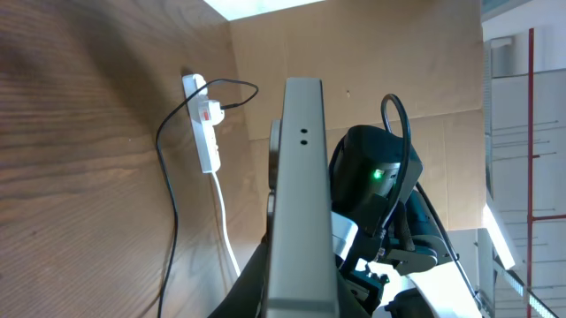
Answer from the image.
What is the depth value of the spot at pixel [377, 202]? 24.9 cm
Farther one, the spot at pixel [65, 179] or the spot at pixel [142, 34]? the spot at pixel [142, 34]
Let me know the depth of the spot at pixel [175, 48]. 57.2 cm
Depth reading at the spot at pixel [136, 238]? 38.9 cm
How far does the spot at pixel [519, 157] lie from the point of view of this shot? 277.2 cm
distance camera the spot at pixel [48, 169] 27.6 cm
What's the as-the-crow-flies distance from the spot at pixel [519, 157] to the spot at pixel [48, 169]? 354.3 cm
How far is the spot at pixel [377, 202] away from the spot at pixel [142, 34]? 44.6 cm
